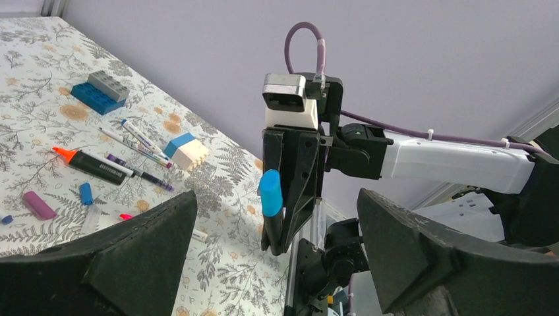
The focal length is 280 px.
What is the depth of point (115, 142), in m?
0.488
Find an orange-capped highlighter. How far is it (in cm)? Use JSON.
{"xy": [80, 160], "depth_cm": 40.4}
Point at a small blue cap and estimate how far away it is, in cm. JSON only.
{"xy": [86, 197], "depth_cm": 38.1}
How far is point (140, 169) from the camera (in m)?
0.473
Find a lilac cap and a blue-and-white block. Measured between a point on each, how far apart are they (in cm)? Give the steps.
Lilac cap: pixel (33, 202), depth ≈ 33.4 cm
Blue-and-white block: pixel (185, 151), depth ≈ 53.9 cm
Difference across the image ≈ 13.2 cm
Depth difference = 53.9 − 33.4 = 20.5 cm
Total distance = √(difference across the image² + depth difference²) = √(13.2² + 20.5²) = 24.4 cm
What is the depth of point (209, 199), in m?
0.538
